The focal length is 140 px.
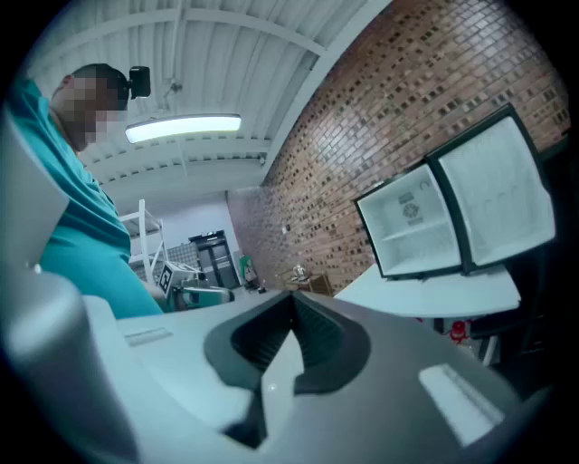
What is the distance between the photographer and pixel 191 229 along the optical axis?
4506 mm

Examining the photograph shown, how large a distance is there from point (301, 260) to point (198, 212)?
4.810 meters

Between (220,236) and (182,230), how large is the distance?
4.866ft

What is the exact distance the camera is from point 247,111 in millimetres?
1388

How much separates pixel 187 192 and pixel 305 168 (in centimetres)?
212.7

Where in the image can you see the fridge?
(416, 227)

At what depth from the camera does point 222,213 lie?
17.261ft

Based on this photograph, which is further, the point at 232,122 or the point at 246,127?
the point at 246,127

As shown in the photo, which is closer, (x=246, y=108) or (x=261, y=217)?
(x=246, y=108)

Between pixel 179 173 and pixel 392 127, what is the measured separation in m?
2.768

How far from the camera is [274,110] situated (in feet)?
4.933

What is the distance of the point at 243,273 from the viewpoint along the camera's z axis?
489.3 cm

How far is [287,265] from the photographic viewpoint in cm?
253.0

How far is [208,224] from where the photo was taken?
4899 millimetres

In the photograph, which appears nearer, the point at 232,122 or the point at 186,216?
the point at 232,122

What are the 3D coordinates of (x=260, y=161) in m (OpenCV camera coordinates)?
(-0.569, -1.189, 2.353)

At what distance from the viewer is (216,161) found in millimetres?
2090

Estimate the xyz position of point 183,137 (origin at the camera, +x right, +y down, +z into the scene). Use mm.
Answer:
(-1479, -1221, 1388)
